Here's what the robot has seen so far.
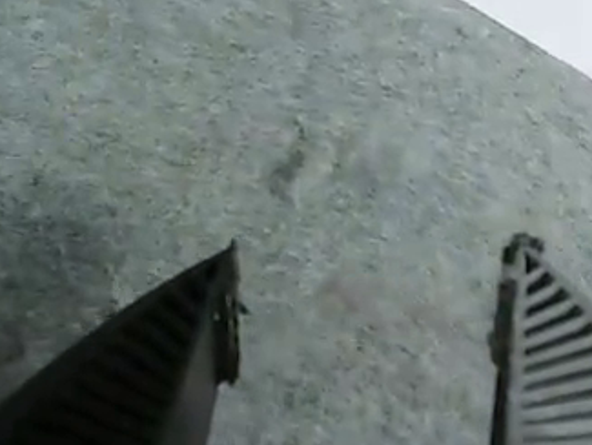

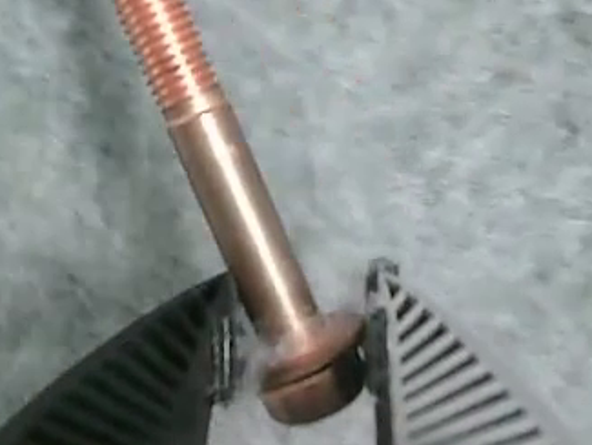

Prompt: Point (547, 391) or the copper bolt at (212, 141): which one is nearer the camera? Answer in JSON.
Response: {"value": "copper bolt at (212, 141)"}

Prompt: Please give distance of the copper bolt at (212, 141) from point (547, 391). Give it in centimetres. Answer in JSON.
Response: {"value_cm": 9.6}

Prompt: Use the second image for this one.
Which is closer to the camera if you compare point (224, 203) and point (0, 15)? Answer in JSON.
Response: {"value": "point (224, 203)"}

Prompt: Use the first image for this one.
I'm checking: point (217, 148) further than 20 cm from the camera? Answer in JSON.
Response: {"value": true}

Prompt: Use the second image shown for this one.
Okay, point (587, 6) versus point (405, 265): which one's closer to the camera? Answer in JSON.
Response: {"value": "point (587, 6)"}

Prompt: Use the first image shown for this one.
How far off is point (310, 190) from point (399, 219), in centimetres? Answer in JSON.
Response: {"value_cm": 3.6}

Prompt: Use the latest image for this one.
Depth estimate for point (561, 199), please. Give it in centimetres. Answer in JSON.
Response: {"value_cm": 15.5}

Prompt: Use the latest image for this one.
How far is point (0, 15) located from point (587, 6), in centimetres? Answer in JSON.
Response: {"value_cm": 10.7}

